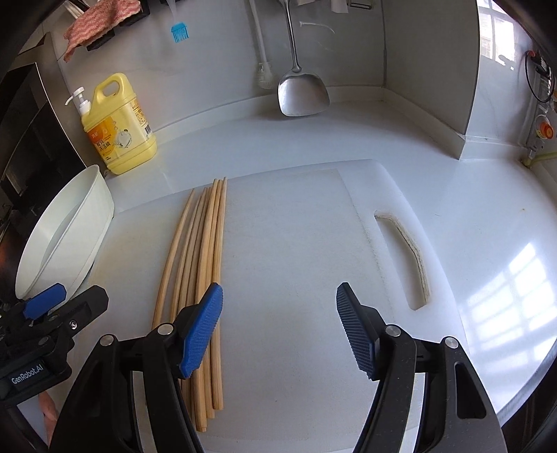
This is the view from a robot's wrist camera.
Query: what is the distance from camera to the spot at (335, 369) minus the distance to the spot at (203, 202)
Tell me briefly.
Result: Something like -109 mm.
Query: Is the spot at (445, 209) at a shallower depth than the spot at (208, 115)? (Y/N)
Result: Y.
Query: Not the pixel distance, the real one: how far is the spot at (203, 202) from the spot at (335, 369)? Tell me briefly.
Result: approx 206 mm
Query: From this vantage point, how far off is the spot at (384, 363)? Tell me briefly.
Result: About 62 mm.
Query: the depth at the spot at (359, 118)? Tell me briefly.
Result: 339 mm.
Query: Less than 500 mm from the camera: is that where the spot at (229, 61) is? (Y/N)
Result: Y.
